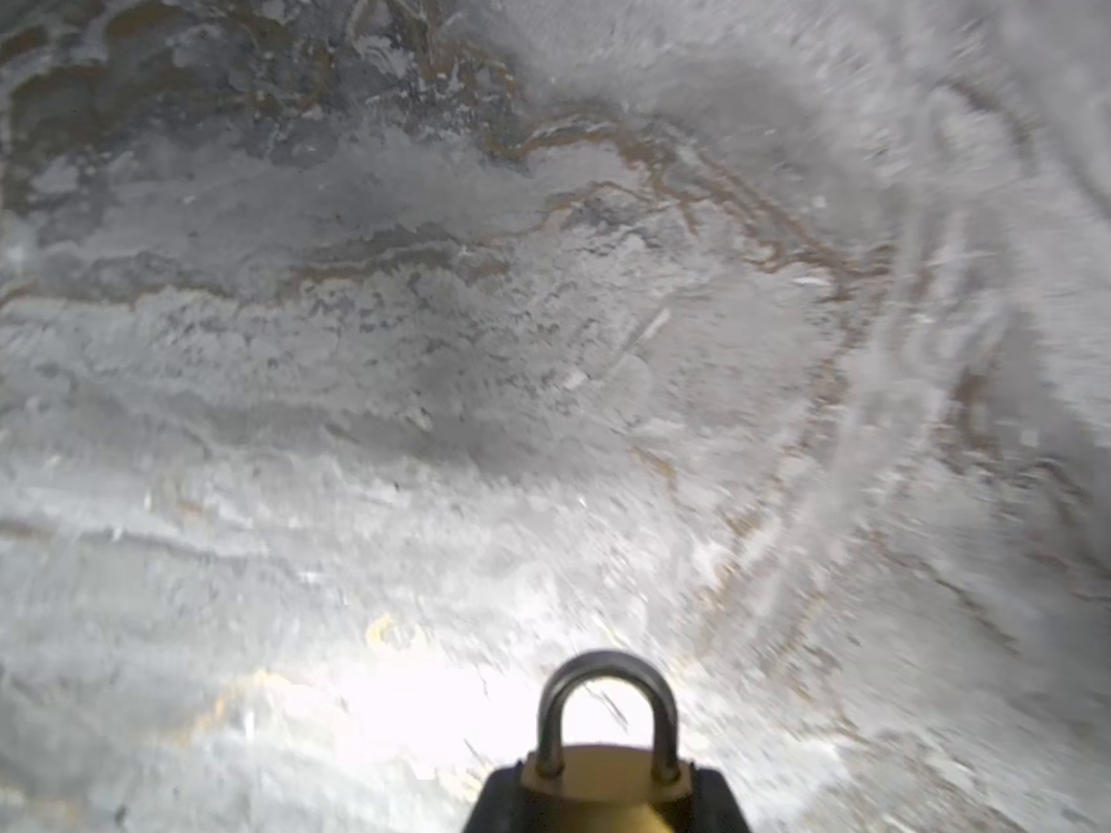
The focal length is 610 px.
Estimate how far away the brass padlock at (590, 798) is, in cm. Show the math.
Actual span ≈ 2.3 cm
Edge pixels: (528, 798), (690, 798)
Span in pixels = 690 − 528 = 162 px
Distance = focal length × actual span / span in pixels = 610 × 2.3 / 162 = 8.7 cm
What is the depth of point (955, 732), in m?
0.21
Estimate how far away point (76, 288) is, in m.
0.13
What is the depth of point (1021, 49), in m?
0.18
